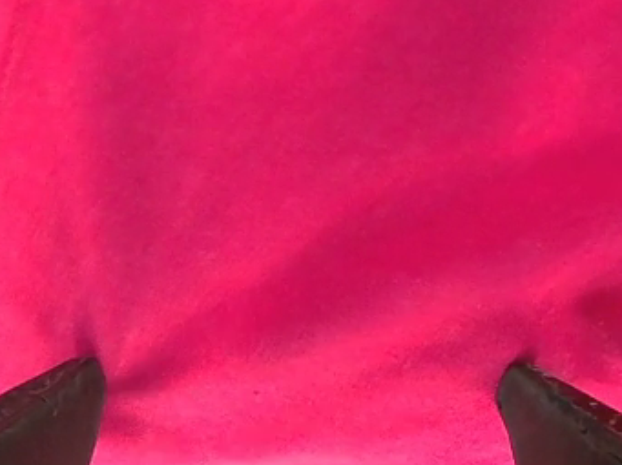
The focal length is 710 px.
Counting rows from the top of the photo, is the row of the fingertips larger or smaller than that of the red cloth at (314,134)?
Larger
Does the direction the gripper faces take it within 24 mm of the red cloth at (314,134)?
No
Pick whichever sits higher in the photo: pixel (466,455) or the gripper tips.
The gripper tips
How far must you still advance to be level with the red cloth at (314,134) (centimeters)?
1.9
